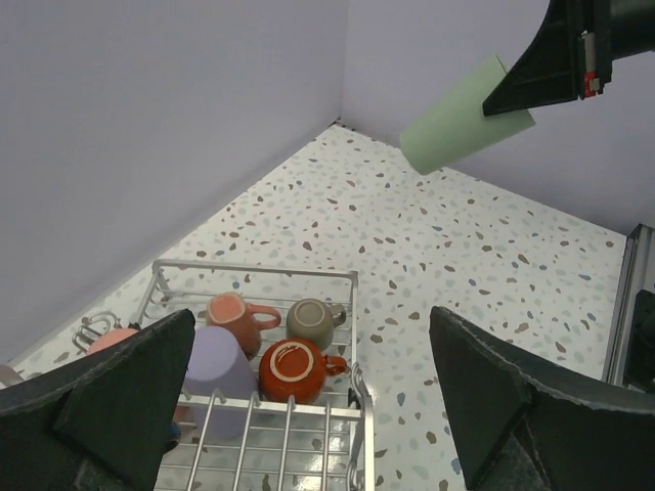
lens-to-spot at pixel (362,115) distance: 104.5 centimetres.
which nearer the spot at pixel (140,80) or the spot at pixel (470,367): The spot at pixel (470,367).
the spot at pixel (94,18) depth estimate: 47.2 centimetres.
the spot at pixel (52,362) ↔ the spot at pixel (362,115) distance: 85.1 centimetres.
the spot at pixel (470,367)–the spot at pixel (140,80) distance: 60.6 centimetres.
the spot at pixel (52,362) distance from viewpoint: 55.5 centimetres.
